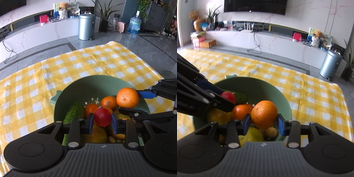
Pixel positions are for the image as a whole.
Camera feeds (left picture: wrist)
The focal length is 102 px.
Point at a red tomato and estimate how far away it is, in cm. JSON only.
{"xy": [102, 117], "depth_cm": 14.2}
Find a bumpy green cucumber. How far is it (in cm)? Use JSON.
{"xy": [73, 112], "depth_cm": 18.0}
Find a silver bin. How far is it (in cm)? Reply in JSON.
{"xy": [87, 26], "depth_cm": 122.3}
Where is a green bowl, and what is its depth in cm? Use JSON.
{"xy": [89, 84], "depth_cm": 24.9}
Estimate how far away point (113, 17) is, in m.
1.80
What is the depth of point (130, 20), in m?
1.85
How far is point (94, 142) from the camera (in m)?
0.17
